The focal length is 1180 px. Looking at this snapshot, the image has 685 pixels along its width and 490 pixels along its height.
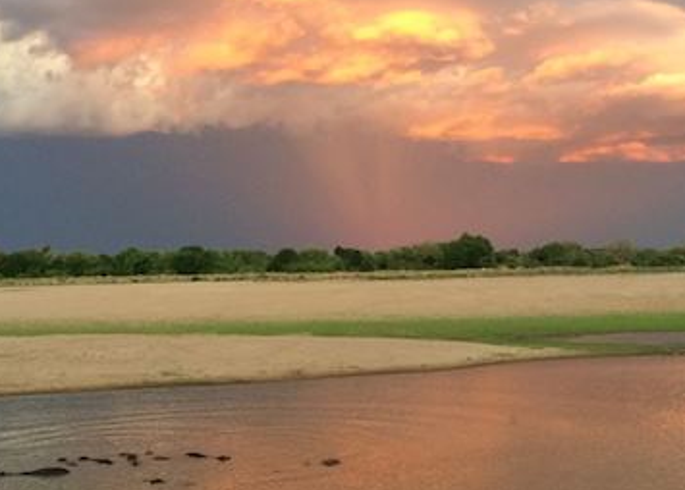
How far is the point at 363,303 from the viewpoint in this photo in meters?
69.1

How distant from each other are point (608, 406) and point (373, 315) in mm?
30970

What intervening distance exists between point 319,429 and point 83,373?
45.4 ft

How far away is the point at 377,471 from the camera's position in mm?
23782

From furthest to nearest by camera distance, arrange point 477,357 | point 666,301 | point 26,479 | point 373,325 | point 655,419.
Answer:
1. point 666,301
2. point 373,325
3. point 477,357
4. point 655,419
5. point 26,479

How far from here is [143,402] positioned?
113 ft

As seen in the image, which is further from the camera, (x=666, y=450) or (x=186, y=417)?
(x=186, y=417)

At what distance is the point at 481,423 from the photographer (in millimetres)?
29221

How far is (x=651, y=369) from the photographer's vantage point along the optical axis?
3974 centimetres

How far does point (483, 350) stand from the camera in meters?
44.9

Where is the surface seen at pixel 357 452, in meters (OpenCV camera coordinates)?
(0.34, 4.55, 25.82)

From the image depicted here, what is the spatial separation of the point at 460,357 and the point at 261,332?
41.6 feet

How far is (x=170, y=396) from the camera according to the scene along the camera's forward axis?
35690mm

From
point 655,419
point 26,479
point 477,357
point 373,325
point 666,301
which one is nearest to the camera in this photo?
point 26,479

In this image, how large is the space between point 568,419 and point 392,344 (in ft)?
58.2

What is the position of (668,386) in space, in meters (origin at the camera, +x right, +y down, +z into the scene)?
(9.79, 4.26, 35.22)

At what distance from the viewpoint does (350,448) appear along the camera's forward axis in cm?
2624

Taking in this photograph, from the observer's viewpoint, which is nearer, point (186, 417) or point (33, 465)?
point (33, 465)

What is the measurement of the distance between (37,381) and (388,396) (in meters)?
12.2

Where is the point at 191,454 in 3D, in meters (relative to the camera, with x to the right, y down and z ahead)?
(-3.29, 4.59, 25.82)

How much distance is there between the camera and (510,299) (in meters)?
69.3

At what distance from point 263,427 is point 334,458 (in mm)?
4521

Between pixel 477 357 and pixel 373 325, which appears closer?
pixel 477 357
